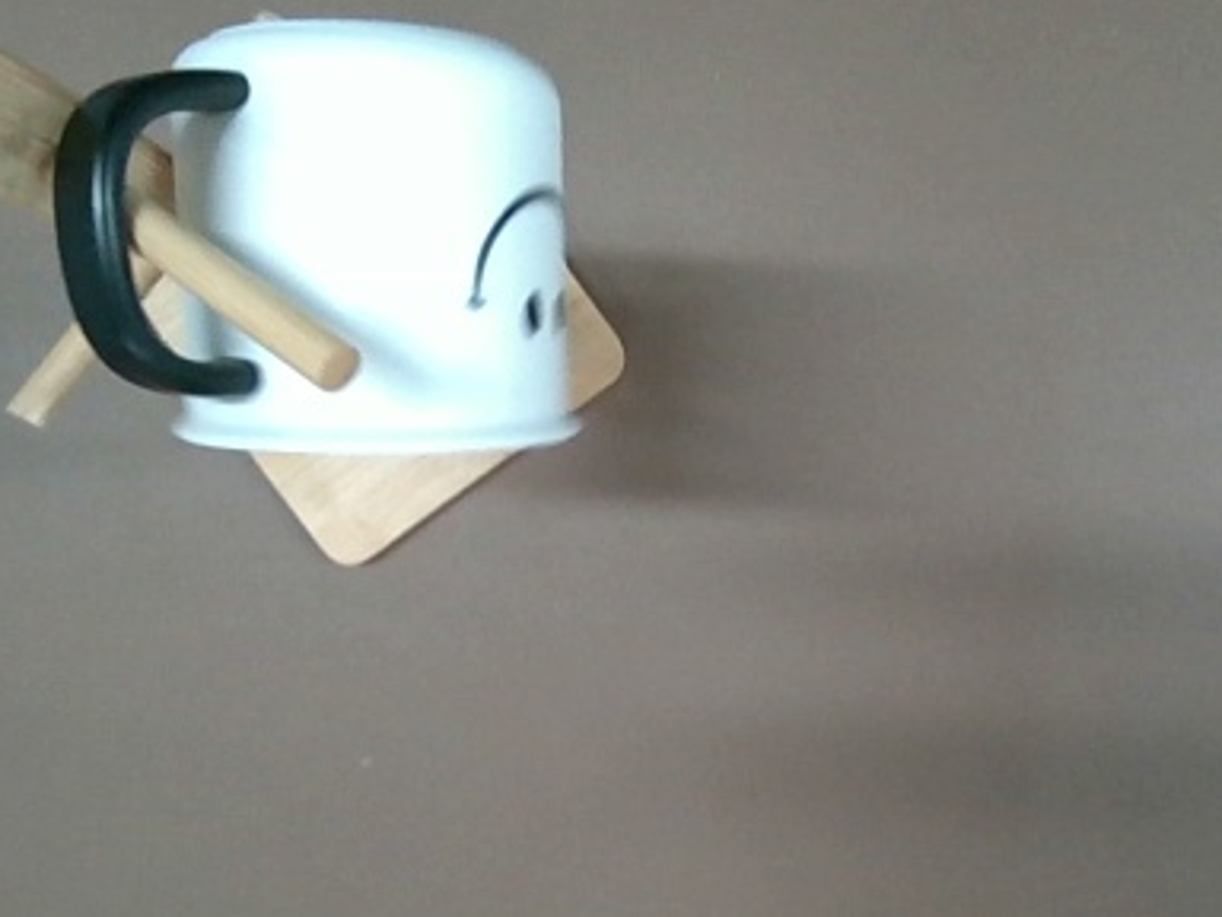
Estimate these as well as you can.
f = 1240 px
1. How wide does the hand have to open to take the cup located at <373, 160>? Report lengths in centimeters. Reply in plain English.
To grasp the cup located at <373, 160>, the gripper must open about 9.7 centimeters.
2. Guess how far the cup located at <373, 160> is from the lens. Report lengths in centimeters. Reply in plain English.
In this image, the depth of the cup located at <373, 160> is roughly 24.1 centimeters.
